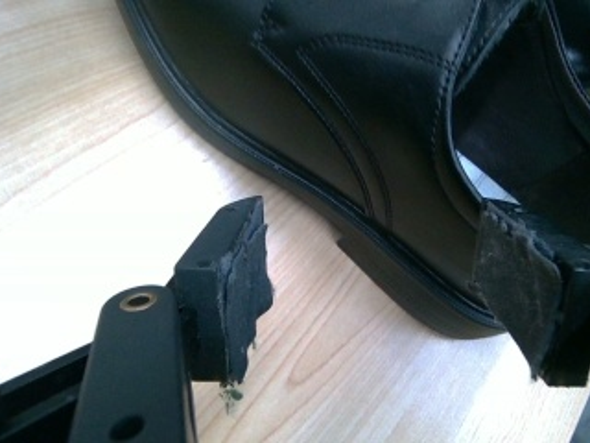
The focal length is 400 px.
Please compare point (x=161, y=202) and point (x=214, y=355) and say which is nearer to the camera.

Point (x=214, y=355).

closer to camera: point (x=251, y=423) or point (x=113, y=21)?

Point (x=251, y=423).

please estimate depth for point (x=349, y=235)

~6.8 inches.

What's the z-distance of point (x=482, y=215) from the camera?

~3.7 inches.

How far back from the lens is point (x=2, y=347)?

~5.7 inches.

